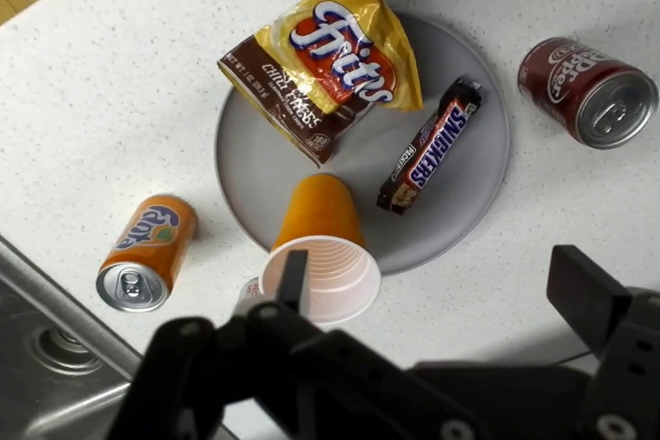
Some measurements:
1. If a divider were set up midway between the orange cup at <321, 225> and the chocolate bar at <427, 150>, which compartment would the orange cup at <321, 225> end up in, from the camera's view: left or right? Answer in JSON.
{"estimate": "left"}
2. Turn the picture a quarter turn counterclockwise: would the chocolate bar at <427, 150> be above or below the orange cup at <321, 225>? Answer in JSON.
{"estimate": "above"}
